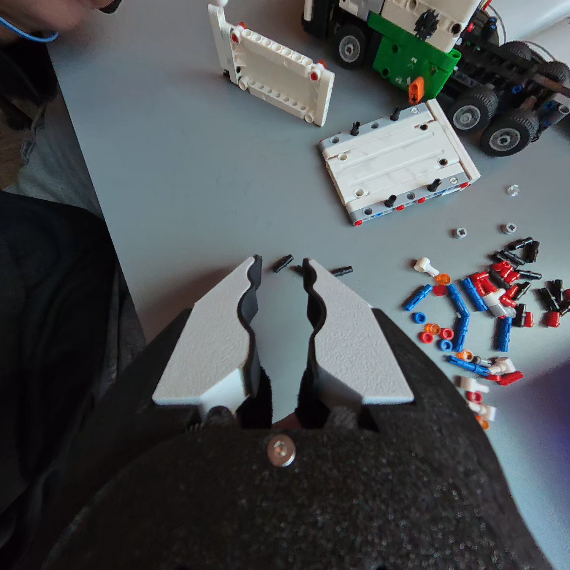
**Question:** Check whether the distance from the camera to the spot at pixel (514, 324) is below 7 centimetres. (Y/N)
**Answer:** N

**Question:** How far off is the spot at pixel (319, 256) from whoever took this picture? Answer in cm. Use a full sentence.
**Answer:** The distance between the lens and the spot at pixel (319, 256) is 17.5 centimetres.

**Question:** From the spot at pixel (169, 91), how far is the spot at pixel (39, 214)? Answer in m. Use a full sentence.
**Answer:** Measured point to point, the spot at pixel (169, 91) and the spot at pixel (39, 214) are 0.185 metres apart.

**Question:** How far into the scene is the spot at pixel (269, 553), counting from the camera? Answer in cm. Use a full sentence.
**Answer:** The spot at pixel (269, 553) has a depth from the camera of 3.8 centimetres.

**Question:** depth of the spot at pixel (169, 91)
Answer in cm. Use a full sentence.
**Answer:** Relative to the camera, the spot at pixel (169, 91) sits at a depth of 20.4 centimetres.

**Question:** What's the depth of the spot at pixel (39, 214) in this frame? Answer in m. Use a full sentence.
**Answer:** Relative to the camera, the spot at pixel (39, 214) sits at a depth of 0.247 metres.

